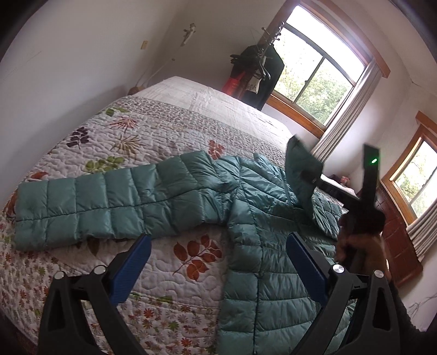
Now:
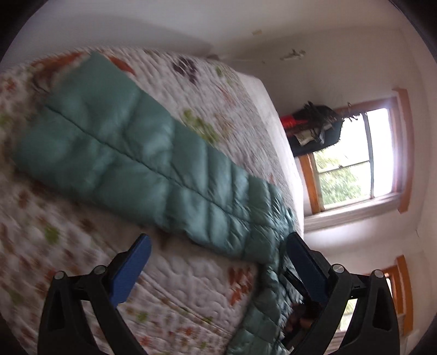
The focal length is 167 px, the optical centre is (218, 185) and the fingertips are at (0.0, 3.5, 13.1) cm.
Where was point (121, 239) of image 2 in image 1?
[70, 259]
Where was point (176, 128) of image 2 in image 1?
[75, 182]
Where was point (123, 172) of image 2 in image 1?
[53, 224]
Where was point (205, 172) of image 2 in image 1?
[103, 192]
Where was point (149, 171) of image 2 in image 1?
[65, 216]
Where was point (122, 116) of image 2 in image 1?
[43, 200]
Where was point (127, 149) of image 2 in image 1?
[52, 213]
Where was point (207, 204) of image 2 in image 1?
[111, 210]
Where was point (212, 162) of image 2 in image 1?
[109, 181]
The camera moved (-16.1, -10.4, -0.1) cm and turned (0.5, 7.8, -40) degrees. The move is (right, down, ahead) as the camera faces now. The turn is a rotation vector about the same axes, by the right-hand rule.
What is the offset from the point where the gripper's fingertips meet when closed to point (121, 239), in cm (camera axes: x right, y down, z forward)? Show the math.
Same point in image 1: (70, 259)
Lens distortion: too large to triangulate
Depth by eye ≈ 11.6 cm
Right of the camera ≈ -8.0 cm
Down from the camera ≈ 4.4 cm
Offset = (right, down, depth) - fingertips = (-8.0, 4.4, 11.6) - (0.0, 3.5, 13.1) = (-8.0, 0.9, -1.5) cm
Is that point where the fingertips would close? no
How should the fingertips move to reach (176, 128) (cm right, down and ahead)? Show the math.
Same point in image 1: (75, 182)
Lens distortion: too large to triangulate
Depth by eye ≈ 18.0 cm
Right of the camera ≈ -4.9 cm
Down from the camera ≈ -6.6 cm
Offset = (right, down, depth) - fingertips = (-4.9, -6.6, 18.0) - (0.0, 3.5, 13.1) = (-4.9, -10.1, 4.9) cm
Is that point where the fingertips would close? no
